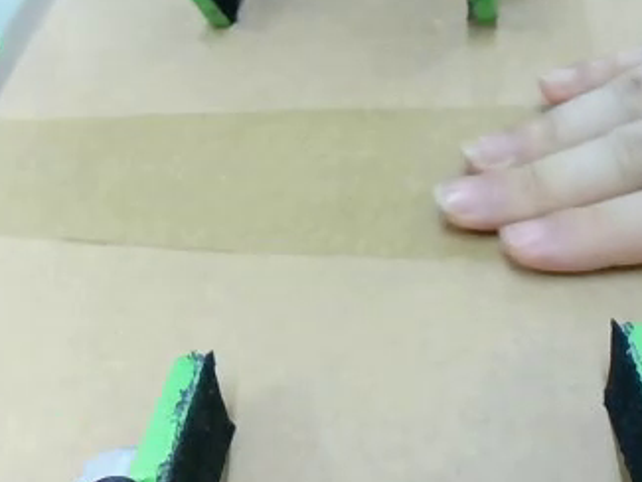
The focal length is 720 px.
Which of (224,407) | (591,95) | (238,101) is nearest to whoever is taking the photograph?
(224,407)

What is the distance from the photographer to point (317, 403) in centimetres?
15.8

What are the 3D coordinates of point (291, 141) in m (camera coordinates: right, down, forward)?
(-0.009, -0.028, 0.204)

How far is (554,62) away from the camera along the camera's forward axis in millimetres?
205

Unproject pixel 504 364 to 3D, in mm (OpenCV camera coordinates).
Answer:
(40, 28, 156)

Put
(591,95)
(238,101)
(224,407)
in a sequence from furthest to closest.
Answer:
(238,101) > (591,95) > (224,407)

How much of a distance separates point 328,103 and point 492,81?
49 millimetres

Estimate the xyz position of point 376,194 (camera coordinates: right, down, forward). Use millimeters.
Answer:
(14, -12, 189)

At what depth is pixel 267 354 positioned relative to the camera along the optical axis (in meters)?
0.167

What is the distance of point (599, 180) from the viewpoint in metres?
0.167

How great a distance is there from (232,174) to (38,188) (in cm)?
6.3

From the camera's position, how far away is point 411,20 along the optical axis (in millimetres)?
226

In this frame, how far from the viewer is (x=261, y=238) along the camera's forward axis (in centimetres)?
18.6

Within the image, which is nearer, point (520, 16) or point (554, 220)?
point (554, 220)

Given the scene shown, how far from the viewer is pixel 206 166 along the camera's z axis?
0.204 meters

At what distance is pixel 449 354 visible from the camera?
0.522 ft

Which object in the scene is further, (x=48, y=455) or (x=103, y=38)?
(x=103, y=38)

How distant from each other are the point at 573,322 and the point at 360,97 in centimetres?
9.3

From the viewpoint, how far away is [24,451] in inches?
6.34

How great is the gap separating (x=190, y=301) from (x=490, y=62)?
0.113 metres

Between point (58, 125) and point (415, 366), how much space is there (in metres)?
0.143

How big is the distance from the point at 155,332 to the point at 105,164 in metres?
0.063

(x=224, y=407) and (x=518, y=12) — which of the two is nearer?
(x=224, y=407)
